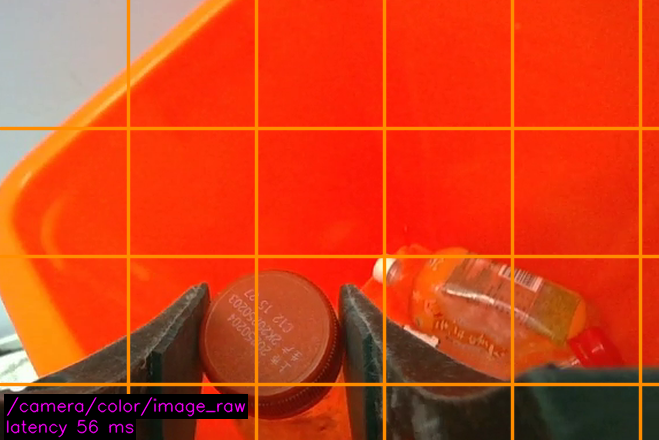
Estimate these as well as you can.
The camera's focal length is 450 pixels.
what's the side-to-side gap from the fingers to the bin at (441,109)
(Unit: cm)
11.6 right
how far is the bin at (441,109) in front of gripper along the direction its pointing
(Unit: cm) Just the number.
20.6
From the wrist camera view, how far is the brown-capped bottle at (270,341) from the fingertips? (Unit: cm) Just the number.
3.2
